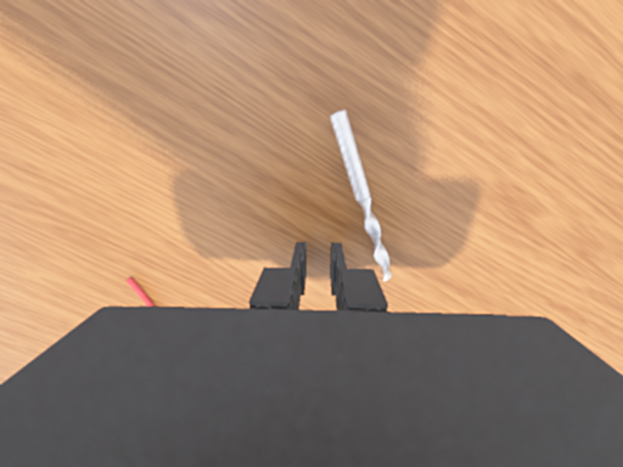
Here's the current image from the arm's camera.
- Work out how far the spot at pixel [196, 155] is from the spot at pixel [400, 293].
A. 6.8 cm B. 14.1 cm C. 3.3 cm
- B. 14.1 cm
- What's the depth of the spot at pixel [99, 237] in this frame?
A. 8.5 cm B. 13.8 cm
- B. 13.8 cm
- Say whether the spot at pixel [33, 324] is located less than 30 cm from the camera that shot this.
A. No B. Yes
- B. Yes
